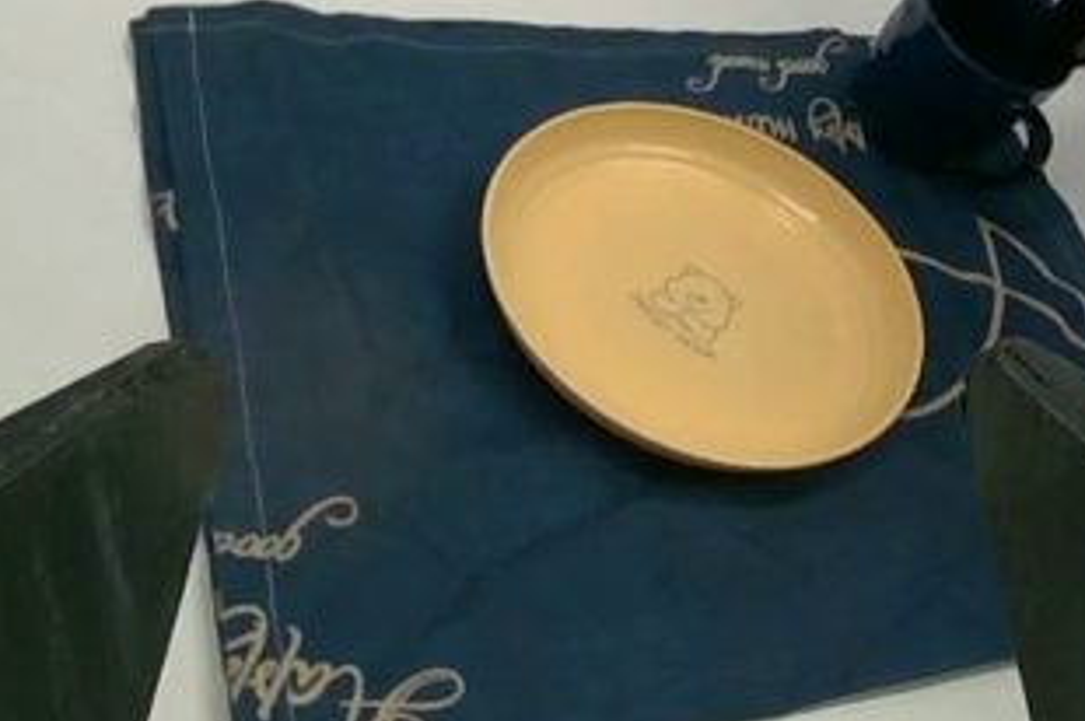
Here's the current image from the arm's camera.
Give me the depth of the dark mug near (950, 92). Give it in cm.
67.7 cm
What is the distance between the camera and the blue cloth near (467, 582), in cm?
46.9 cm
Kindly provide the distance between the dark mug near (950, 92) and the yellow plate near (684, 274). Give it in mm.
175 mm
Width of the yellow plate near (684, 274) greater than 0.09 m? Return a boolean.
true
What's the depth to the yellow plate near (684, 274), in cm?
60.4 cm
